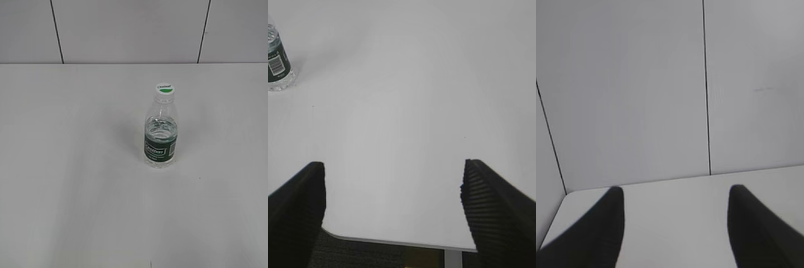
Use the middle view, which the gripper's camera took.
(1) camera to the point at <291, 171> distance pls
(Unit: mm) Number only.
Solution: 364
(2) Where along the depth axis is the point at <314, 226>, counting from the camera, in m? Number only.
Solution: 0.106
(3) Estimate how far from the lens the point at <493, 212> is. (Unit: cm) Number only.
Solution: 9.2
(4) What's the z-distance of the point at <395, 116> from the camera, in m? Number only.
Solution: 0.423
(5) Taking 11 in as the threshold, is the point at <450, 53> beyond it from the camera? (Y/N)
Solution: Y.
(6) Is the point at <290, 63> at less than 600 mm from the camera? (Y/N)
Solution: Y.
